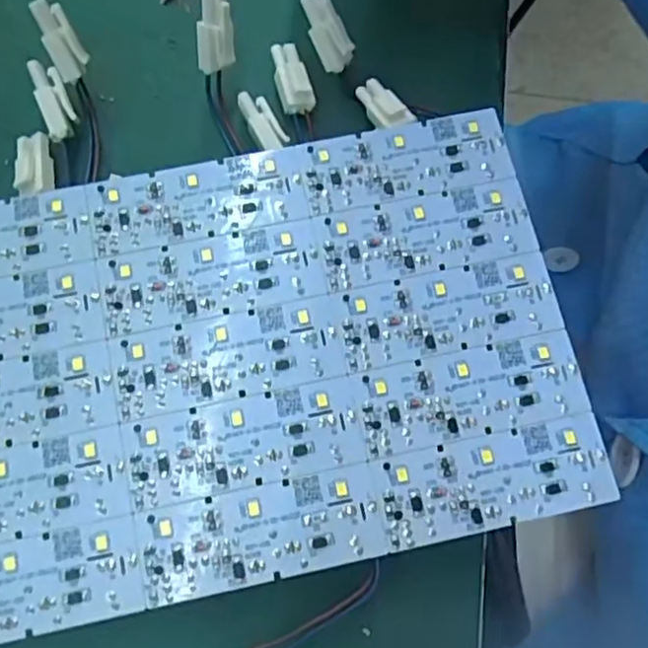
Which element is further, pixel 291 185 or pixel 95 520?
pixel 291 185

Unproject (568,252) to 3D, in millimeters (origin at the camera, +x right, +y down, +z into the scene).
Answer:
(135, -40, 365)

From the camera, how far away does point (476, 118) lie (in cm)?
20.2

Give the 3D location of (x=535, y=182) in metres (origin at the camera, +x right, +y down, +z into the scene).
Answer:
(0.135, -0.091, 0.418)

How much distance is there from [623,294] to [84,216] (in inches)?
7.93

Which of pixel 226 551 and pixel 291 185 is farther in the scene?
pixel 291 185

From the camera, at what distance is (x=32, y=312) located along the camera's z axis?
182 millimetres

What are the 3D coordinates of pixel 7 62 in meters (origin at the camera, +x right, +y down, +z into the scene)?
(-0.114, -0.094, 0.225)

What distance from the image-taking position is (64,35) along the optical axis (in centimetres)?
20.2

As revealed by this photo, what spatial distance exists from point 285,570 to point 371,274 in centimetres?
8.4

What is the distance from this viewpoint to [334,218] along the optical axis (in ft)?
0.632

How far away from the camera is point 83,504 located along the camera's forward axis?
17.2cm

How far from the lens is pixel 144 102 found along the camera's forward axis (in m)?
0.225

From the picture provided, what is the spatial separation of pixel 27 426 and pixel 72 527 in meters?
0.030

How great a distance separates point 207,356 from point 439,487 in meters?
0.073

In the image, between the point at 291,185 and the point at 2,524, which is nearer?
the point at 2,524

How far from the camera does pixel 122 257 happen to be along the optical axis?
18.7cm

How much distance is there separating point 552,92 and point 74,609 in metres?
1.197

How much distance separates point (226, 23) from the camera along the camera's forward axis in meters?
0.202

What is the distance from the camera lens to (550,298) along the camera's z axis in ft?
0.627

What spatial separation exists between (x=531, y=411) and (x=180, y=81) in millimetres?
161
